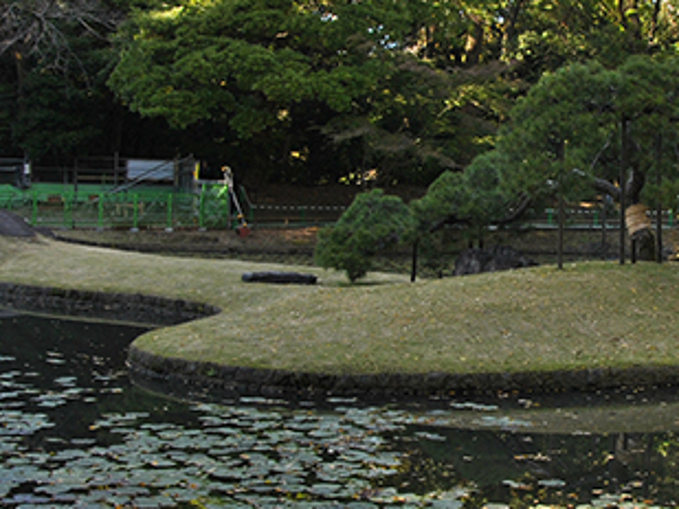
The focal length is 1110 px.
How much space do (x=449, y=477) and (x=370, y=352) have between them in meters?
4.42

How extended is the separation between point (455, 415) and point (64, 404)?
419 cm

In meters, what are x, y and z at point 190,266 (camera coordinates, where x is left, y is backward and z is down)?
(2.84, -22.79, 0.22)

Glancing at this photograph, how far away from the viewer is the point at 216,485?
30.5ft

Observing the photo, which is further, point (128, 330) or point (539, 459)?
point (128, 330)

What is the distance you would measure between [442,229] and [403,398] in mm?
7151

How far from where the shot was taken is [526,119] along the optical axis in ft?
58.5

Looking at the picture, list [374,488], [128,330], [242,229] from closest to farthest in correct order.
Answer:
[374,488] → [128,330] → [242,229]

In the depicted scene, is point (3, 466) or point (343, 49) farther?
point (343, 49)

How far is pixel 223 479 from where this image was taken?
949 centimetres

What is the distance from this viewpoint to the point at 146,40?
3427cm

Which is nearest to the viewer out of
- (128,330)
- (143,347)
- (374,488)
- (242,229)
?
(374,488)

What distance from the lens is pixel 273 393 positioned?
13.3 metres

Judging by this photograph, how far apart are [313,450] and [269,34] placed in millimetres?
26186

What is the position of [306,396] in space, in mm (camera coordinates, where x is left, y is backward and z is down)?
(343, -13230, 1642)

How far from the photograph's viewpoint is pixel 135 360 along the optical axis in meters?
15.0

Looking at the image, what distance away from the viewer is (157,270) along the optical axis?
2251 centimetres

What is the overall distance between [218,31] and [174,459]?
25.9 m

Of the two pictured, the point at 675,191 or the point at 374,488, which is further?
the point at 675,191

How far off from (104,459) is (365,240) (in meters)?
9.38

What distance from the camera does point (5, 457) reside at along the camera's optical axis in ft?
34.0

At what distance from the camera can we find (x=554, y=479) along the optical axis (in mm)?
9559

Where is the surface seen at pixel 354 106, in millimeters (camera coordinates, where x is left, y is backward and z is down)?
(-566, -36443, -4828)
